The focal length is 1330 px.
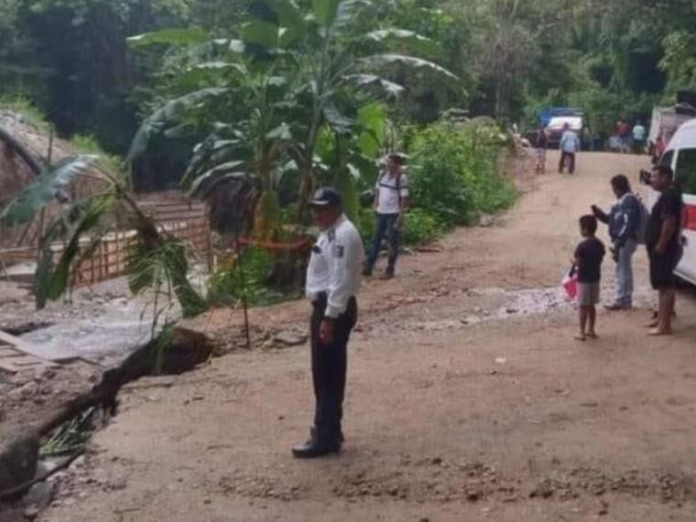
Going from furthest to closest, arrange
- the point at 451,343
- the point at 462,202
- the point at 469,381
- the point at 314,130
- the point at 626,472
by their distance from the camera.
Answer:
the point at 462,202, the point at 314,130, the point at 451,343, the point at 469,381, the point at 626,472

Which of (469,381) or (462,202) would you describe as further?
(462,202)

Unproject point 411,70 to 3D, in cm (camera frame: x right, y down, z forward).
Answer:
(83, -248, 1741)

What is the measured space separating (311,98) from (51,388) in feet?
16.1

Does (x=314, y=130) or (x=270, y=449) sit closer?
(x=270, y=449)

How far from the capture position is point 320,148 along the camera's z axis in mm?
16949

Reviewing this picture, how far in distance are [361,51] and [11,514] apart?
32.7 ft

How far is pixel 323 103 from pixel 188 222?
854 centimetres

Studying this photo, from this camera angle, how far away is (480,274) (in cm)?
1800

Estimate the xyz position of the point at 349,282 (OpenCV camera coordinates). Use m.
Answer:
(0.01, 0.13, 7.97)

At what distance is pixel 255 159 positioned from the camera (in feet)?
53.4

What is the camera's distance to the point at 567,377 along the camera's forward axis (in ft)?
35.4

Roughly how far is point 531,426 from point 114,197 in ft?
18.0

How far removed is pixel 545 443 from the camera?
8555 millimetres

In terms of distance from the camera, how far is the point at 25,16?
4034 centimetres

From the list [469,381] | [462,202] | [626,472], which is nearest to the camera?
[626,472]

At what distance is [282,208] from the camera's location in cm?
1683

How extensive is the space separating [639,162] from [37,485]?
32.8m

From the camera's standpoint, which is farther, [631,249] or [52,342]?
[52,342]

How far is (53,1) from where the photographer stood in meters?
39.4

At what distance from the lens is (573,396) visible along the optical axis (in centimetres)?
1001

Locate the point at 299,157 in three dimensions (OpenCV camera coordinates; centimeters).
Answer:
(-60, -127, 1635)

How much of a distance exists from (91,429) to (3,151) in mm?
18829
